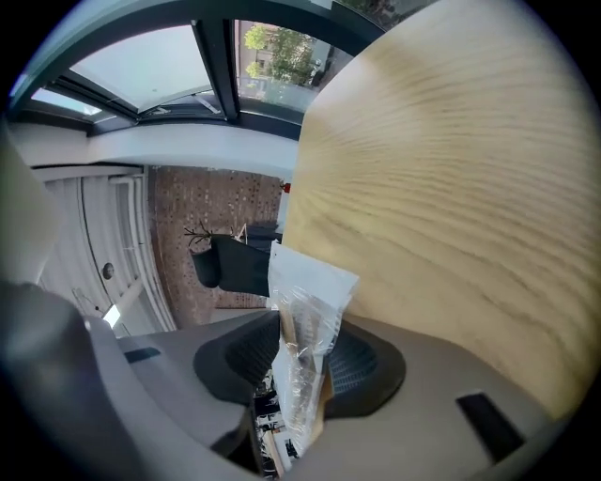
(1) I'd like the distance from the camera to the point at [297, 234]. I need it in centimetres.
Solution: 20.4 cm
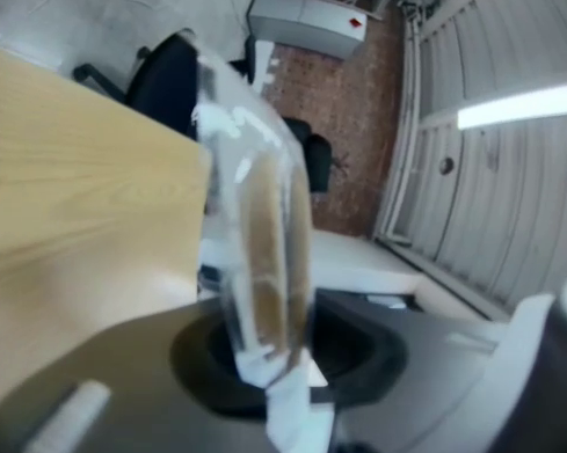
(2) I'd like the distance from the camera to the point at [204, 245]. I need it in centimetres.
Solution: 137.3 cm
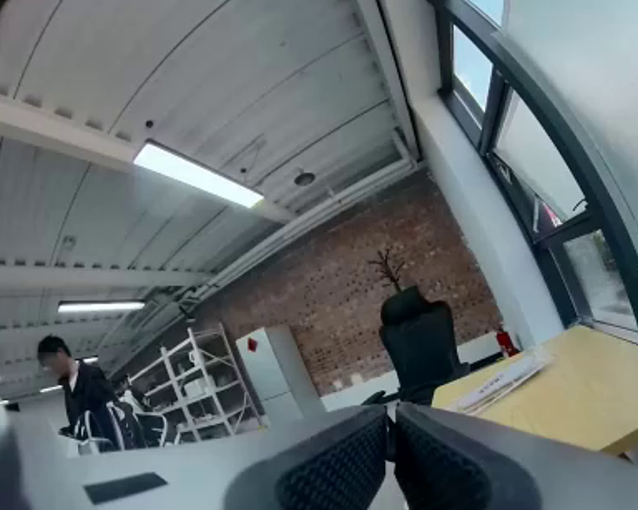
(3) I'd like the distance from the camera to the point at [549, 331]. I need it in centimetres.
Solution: 123.1 cm
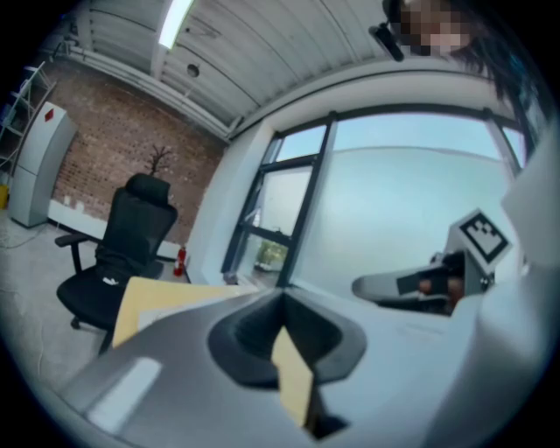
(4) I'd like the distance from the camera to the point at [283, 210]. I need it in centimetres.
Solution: 141.6 cm
